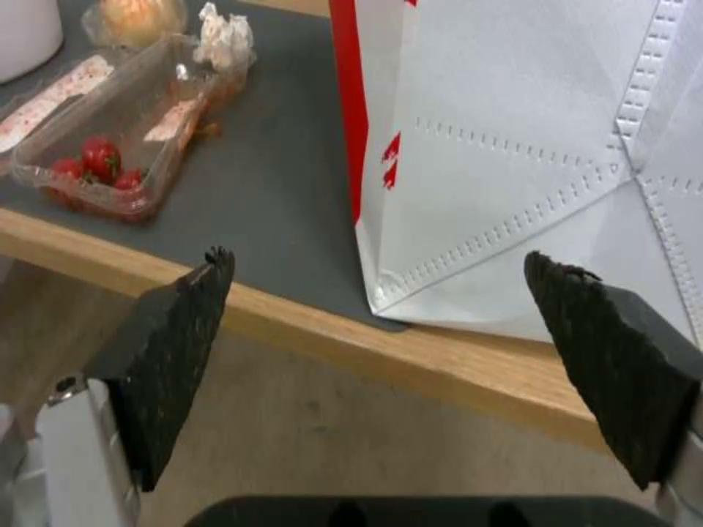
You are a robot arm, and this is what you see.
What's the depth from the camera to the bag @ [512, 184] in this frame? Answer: Roughly 16.6 cm from the viewpoint.
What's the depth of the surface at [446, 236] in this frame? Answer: Roughly 19.1 cm from the viewpoint.
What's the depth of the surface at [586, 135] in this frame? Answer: Roughly 14.9 cm from the viewpoint.
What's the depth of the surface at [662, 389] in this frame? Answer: Roughly 7.4 cm from the viewpoint.
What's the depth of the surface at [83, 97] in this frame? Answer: Roughly 29.2 cm from the viewpoint.
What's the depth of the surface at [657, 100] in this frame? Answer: Roughly 13.8 cm from the viewpoint.
